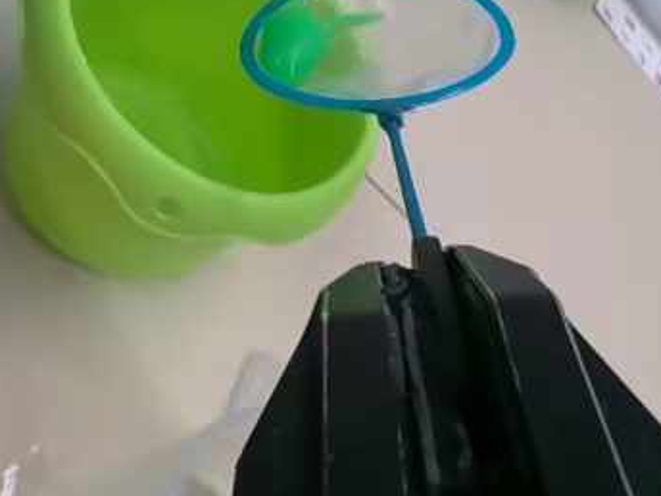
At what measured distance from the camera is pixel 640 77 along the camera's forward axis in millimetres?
590

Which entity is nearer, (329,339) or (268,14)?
(329,339)

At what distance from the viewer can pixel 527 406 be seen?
0.061 metres

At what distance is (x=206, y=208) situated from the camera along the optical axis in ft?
0.663

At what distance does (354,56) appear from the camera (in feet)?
0.660

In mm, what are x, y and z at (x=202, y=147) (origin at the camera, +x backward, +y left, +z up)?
(-300, 50, 40)

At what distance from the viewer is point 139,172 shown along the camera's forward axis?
7.66 inches

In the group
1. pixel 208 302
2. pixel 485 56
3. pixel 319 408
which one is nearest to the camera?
pixel 319 408

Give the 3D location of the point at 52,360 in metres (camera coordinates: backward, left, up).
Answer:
(-0.253, 0.092, -0.037)

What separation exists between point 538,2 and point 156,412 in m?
0.416

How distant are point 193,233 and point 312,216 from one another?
35 mm

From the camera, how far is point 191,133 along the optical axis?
30.0cm

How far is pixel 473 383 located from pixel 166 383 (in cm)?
21.7

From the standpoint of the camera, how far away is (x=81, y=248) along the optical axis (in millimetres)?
251

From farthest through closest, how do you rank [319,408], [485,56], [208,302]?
[208,302]
[485,56]
[319,408]

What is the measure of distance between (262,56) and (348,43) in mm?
25

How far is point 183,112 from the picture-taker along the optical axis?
30.2 centimetres

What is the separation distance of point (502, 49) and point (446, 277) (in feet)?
0.391

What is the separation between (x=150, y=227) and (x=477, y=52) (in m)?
0.101

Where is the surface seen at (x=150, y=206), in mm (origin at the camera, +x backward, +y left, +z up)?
(-202, 48, 11)

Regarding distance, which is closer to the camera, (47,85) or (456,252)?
(456,252)

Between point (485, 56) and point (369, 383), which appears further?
point (485, 56)

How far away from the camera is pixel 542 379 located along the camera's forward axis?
0.064 metres
